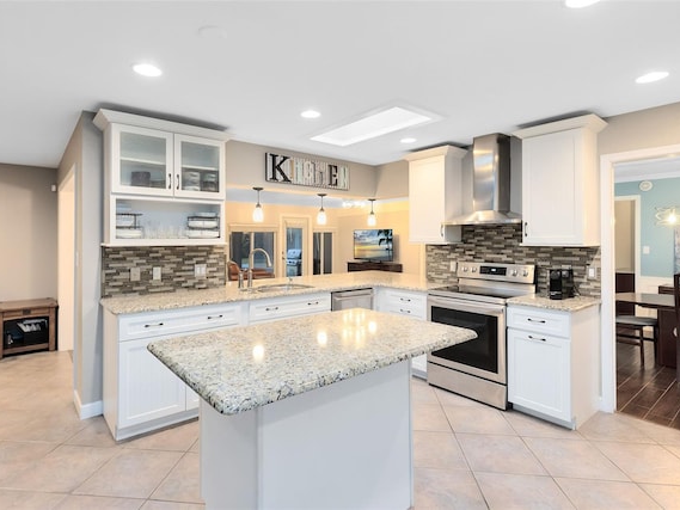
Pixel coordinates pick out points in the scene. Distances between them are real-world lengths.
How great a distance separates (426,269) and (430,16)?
3081 millimetres

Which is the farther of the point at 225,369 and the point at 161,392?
the point at 161,392

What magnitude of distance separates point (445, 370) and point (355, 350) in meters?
2.26

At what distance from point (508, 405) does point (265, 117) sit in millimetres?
2991

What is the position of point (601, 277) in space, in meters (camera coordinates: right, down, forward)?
(2.08, 0.18, 3.06)

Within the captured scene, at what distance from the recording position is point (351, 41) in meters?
1.92

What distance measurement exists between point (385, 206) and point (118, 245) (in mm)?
7128

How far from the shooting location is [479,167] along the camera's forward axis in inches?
142

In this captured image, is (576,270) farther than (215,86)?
Yes

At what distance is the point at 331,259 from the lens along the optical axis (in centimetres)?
1058

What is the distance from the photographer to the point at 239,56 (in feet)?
6.84

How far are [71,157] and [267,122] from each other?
1.97 m

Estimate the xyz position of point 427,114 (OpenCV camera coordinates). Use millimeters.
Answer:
(663, -1066, 2948)

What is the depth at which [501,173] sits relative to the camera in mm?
3531

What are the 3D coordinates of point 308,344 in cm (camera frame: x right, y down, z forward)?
(-13, 38, 164)

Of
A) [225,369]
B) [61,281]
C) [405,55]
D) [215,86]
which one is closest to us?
[225,369]

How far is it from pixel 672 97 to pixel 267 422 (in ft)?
10.7

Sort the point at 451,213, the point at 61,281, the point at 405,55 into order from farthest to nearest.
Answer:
the point at 61,281 > the point at 451,213 > the point at 405,55

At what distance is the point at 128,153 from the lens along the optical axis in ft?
9.69

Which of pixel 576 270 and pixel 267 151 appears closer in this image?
pixel 576 270

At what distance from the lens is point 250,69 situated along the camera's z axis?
2.25 meters

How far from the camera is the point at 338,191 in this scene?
182 inches

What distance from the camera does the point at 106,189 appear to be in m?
2.94
